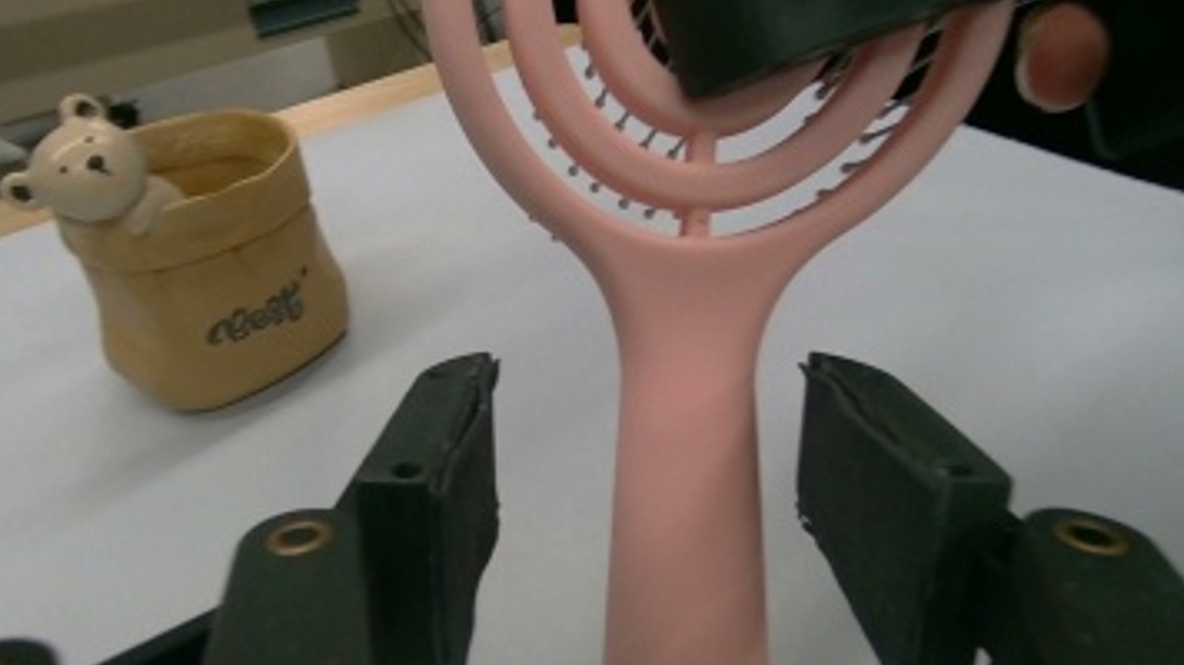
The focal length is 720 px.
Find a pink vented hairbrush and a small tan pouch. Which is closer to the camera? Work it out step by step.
Pink vented hairbrush: pixel (763, 184), depth ≈ 9.8 cm
Small tan pouch: pixel (221, 290), depth ≈ 22.9 cm
Compare the depths: 9.8 < 22.9
Answer: pink vented hairbrush
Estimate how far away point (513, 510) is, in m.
0.222
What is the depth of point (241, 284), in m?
0.232
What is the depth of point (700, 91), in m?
0.091
